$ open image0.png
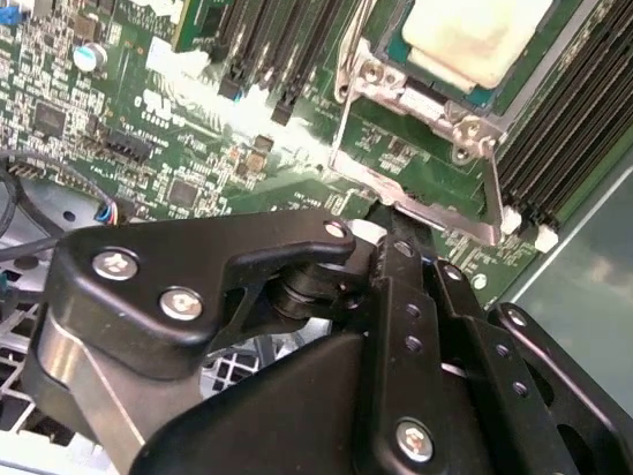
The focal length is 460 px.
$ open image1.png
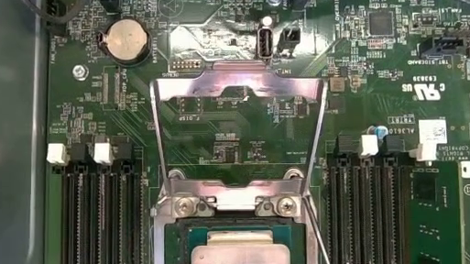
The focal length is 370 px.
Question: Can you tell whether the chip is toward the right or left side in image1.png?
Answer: Right.

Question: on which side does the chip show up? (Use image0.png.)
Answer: Left.

